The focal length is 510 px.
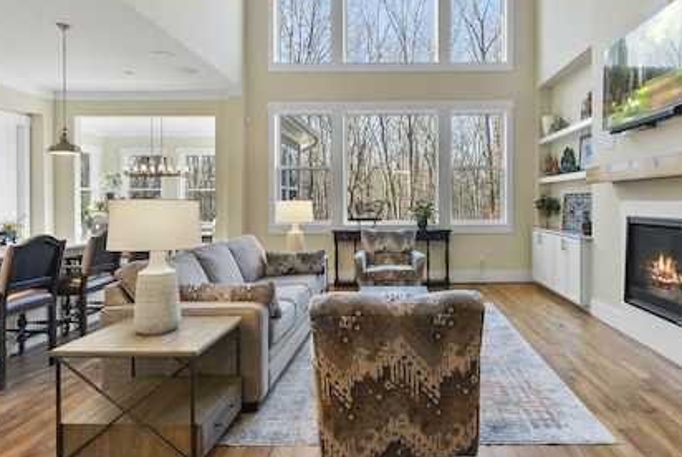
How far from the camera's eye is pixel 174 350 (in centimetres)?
232

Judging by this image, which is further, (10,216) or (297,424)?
(10,216)

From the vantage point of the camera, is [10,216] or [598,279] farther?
[10,216]

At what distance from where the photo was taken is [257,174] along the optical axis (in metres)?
7.31

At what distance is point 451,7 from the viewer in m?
6.90

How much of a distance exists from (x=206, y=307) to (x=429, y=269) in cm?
454

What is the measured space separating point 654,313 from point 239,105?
5.58 metres

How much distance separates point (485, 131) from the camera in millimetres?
7018

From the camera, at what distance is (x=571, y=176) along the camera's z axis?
554cm

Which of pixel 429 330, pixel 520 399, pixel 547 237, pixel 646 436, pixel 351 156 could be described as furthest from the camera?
pixel 351 156

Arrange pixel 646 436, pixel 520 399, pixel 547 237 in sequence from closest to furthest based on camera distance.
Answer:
pixel 646 436, pixel 520 399, pixel 547 237

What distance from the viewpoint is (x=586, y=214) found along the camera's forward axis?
5.51 m

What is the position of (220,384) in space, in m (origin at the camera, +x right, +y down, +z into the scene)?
(-0.62, 0.82, 2.89)

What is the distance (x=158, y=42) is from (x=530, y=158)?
192 inches

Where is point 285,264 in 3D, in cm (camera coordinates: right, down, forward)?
(-50, 32, 497)

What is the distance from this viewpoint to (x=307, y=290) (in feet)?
14.2

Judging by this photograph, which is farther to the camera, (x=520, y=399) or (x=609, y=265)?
(x=609, y=265)

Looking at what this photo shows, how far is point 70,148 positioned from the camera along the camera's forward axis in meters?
5.40

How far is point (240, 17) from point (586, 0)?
4436mm

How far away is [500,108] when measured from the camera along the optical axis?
22.3ft

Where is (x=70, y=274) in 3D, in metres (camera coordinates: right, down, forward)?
(-2.26, 0.36, 4.67)

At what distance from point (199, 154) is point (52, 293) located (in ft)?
25.9

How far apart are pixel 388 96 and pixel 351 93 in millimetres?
519
